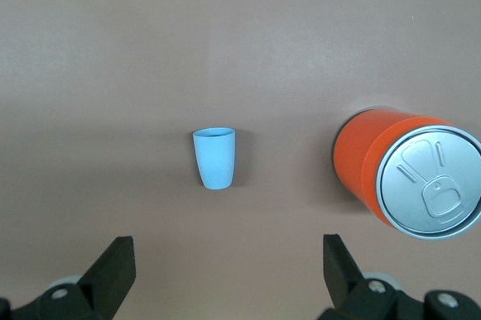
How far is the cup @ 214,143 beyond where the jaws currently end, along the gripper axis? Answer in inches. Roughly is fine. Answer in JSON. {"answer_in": 17}
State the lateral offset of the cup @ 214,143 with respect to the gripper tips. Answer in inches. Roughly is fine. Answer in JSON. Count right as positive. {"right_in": -2}
